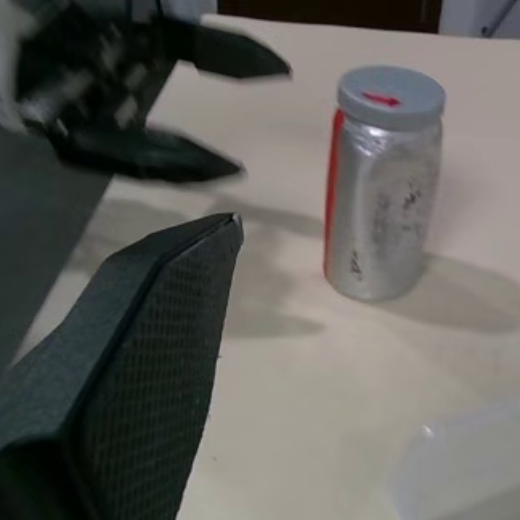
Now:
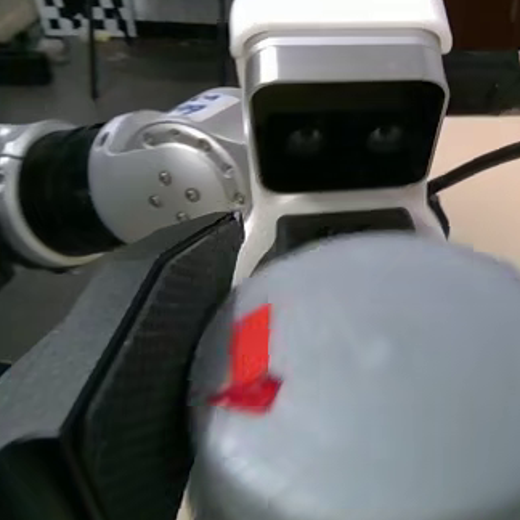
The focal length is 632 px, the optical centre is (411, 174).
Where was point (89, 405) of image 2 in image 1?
on the gripper
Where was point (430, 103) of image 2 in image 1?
moved
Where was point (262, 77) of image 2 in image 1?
moved
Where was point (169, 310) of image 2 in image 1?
on the gripper
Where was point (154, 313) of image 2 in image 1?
on the gripper
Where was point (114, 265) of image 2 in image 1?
on the gripper
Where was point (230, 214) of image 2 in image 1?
on the gripper
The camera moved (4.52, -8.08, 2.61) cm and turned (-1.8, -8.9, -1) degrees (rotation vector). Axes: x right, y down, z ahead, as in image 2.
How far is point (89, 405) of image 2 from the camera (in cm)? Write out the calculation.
Same point in image 1: it moves with the camera, so can't triangulate
Depth ≈ 5.6 cm
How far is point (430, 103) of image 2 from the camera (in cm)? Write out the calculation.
Same point in image 1: it moved, so can't triangulate
Depth ≈ 13.4 cm
